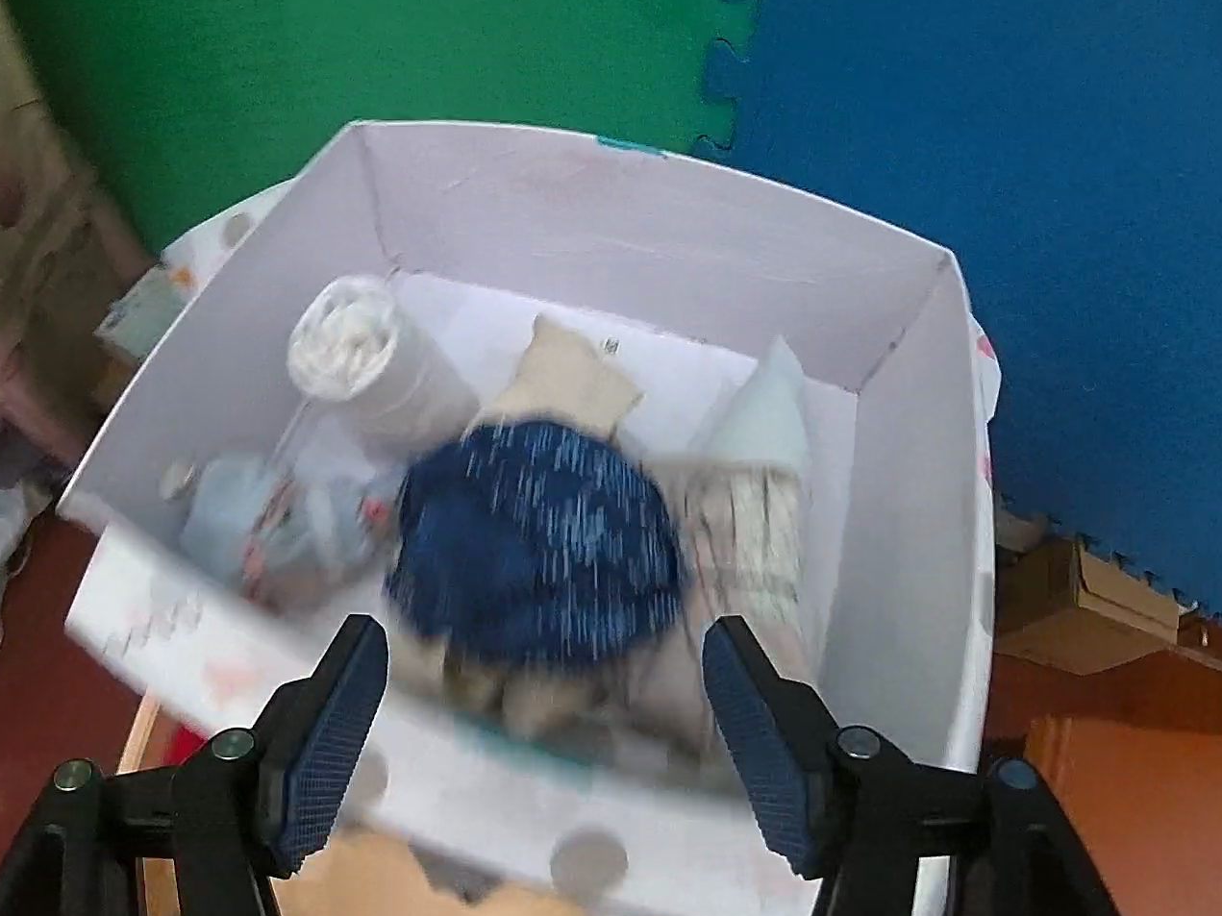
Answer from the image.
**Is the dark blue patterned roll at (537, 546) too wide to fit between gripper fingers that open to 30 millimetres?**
Yes

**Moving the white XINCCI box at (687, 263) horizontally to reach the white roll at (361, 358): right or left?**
Left

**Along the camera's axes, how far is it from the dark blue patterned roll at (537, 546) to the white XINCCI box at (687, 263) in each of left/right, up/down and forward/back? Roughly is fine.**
Right: 68 millimetres, up: 117 millimetres and forward: 105 millimetres

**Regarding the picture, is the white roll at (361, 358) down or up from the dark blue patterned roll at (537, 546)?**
Up

